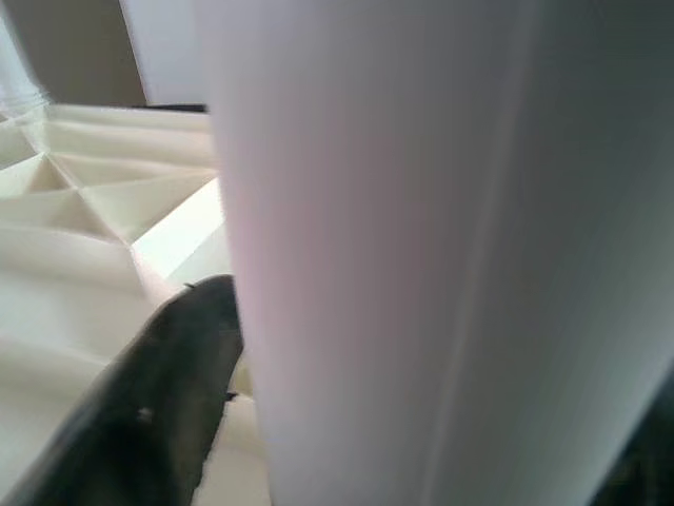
(1) how far away is the spot at pixel (x=566, y=56) from the camera in this shot
Answer in a sentence.
Solution: The estimated depth of the spot at pixel (x=566, y=56) from the camera is 1.7 inches.
(2) Depth estimate for the spot at pixel (x=396, y=114), please. Answer in a sentence.
Solution: The estimated depth of the spot at pixel (x=396, y=114) from the camera is 1.9 inches.
(3) the camera and the spot at pixel (x=437, y=291) more than 4 inches apart?
Solution: no
(4) Would you say the spot at pixel (x=576, y=279) sits under 1 inch away from the camera?
Solution: no
(5) How far from the camera would you say the spot at pixel (x=622, y=175) is? Answer in a sentence.
Solution: The distance from the camera to the spot at pixel (x=622, y=175) is 1.8 inches.
(6) Please tell me the depth of the spot at pixel (x=362, y=212) as seen from the camera. Answer in a sentence.
Solution: Measured from the camera, the spot at pixel (x=362, y=212) is 2.1 inches away.
(7) Could you work out the distance between the spot at pixel (x=576, y=279) and the spot at pixel (x=396, y=114)? Answer in a sentence.
Solution: The direct distance between the spot at pixel (x=576, y=279) and the spot at pixel (x=396, y=114) works out to 1.2 inches.
(8) What's the camera depth reading for the spot at pixel (x=371, y=312)? Answer in a sentence.
Solution: Measured from the camera, the spot at pixel (x=371, y=312) is 2.4 inches away.
